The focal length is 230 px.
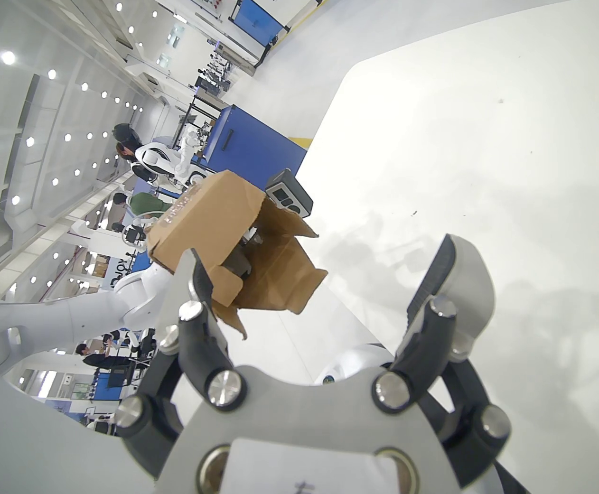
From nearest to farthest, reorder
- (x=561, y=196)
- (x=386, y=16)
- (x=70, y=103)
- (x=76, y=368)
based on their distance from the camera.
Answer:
(x=561, y=196) → (x=386, y=16) → (x=76, y=368) → (x=70, y=103)

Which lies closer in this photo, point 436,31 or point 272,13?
point 436,31

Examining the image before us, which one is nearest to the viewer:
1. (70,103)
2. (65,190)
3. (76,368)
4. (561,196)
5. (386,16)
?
(561,196)

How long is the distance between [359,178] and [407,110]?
168 mm

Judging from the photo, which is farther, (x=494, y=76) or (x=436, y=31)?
(x=436, y=31)

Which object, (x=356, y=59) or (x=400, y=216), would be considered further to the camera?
(x=356, y=59)

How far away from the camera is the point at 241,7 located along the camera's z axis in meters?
3.83

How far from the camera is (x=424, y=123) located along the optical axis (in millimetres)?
409

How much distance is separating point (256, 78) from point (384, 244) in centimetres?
624.8

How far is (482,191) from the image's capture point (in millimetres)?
304

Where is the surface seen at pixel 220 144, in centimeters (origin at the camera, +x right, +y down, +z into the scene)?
(-46.7, -63.0, 135.0)

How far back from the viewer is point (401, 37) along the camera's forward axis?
1538mm

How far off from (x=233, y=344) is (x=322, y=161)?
1.91 metres

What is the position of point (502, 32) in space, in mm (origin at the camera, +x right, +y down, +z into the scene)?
(353, -369, 325)

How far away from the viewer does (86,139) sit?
5.07m

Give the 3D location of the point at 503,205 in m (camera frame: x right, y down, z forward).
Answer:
(0.268, -0.054, 0.278)

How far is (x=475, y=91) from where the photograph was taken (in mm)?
344

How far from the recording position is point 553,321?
0.22 meters

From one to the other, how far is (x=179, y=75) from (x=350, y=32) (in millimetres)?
4992

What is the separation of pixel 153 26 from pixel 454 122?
7.28 m

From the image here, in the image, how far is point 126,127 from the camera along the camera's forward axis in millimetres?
2007

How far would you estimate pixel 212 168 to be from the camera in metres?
1.39

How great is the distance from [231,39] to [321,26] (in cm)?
265.5
